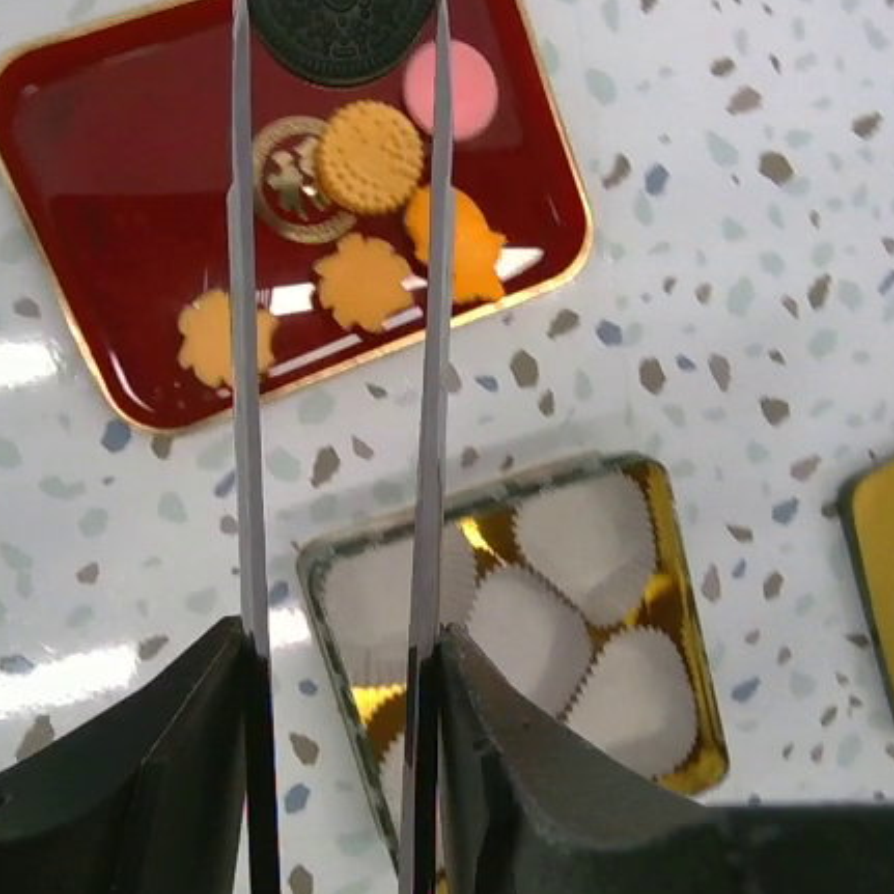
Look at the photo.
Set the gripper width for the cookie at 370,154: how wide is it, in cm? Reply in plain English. To grasp the cookie at 370,154, the gripper must open about 4.7cm.
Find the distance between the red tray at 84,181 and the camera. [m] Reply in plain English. The red tray at 84,181 sits 0.347m from the camera.
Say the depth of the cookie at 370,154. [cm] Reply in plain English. Looking through the camera, the cookie at 370,154 is about 36.0cm away.
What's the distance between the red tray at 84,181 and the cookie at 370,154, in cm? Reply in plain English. The distance from the red tray at 84,181 to the cookie at 370,154 is 12.5cm.
